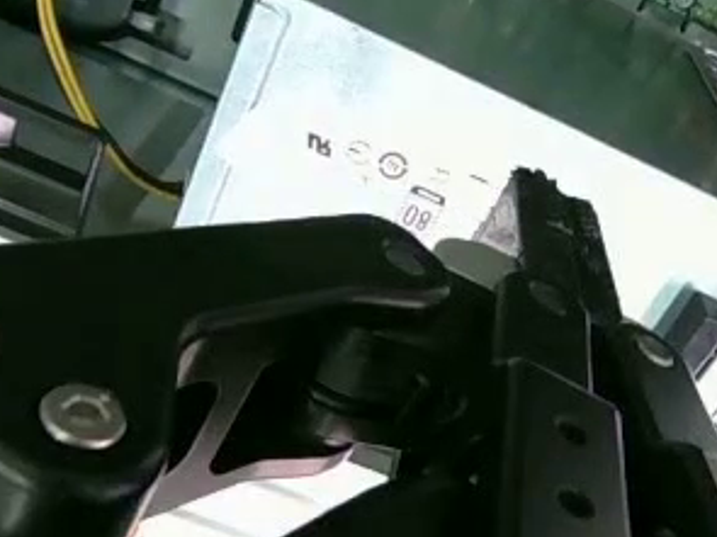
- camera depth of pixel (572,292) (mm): 124
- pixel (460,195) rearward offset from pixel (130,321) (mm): 134
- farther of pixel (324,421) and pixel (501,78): pixel (501,78)
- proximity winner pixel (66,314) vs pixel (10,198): pixel (66,314)
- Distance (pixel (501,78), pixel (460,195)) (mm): 28
